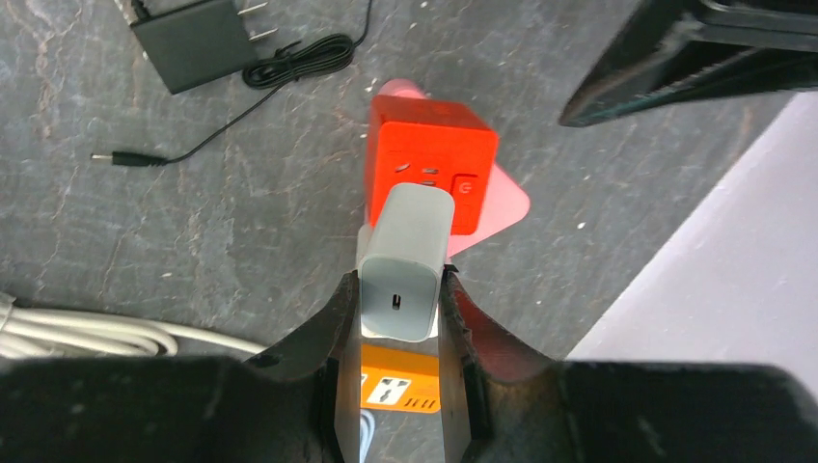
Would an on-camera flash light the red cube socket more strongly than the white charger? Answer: no
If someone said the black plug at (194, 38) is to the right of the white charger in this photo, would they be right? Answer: no
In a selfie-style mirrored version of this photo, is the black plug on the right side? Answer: yes
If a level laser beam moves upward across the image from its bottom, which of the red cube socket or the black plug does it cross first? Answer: the red cube socket
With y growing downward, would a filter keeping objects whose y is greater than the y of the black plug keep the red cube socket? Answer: yes
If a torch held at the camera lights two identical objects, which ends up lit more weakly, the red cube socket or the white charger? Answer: the red cube socket
